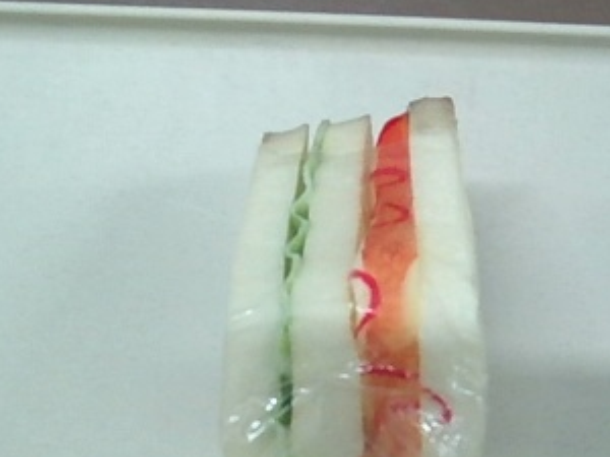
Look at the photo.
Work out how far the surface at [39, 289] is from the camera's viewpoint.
It's 28.2 centimetres away.

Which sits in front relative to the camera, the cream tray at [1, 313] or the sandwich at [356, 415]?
the sandwich

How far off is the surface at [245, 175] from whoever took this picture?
27.5 centimetres, roughly.

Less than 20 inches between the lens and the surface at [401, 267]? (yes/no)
yes

